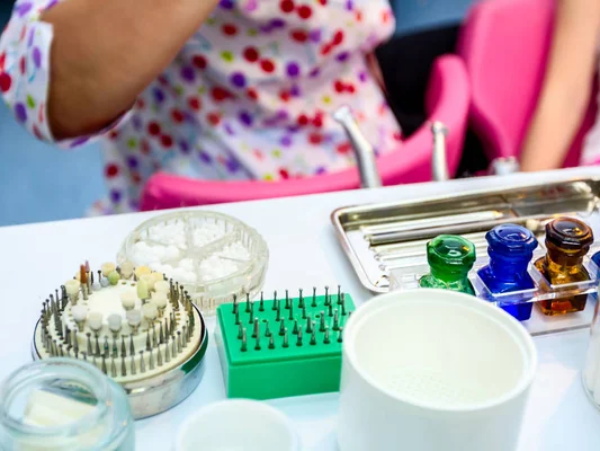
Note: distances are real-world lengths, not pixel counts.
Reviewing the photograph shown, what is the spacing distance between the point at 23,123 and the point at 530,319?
506 mm

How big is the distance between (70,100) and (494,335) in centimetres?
47

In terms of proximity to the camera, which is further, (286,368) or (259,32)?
(259,32)

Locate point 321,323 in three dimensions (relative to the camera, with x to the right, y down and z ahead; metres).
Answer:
(0.01, 0.06, 0.48)

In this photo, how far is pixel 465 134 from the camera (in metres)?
1.01

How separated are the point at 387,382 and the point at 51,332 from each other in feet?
0.63

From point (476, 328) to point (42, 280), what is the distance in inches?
12.2

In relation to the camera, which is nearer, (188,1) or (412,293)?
(412,293)

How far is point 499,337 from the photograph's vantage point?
16.8 inches

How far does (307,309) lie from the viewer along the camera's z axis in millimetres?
494

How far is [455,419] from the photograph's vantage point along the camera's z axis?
37 cm

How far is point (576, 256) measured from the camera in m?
0.52

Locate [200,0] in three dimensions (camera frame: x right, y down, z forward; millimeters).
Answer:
(-88, -199, 699)

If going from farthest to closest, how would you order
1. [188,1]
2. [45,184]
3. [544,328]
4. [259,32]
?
[45,184] → [259,32] → [188,1] → [544,328]

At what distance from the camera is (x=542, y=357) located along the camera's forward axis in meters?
0.50

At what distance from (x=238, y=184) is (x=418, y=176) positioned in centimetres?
20

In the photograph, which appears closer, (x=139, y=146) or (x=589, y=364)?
(x=589, y=364)

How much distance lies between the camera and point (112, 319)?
1.44 feet

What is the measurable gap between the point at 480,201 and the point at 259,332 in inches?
10.3

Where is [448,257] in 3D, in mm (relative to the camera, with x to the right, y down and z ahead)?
(93, 20, 494)

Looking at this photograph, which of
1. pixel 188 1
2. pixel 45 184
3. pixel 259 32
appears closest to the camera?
pixel 188 1

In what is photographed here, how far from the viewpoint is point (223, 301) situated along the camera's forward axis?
0.54 metres

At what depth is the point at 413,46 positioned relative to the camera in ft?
3.56
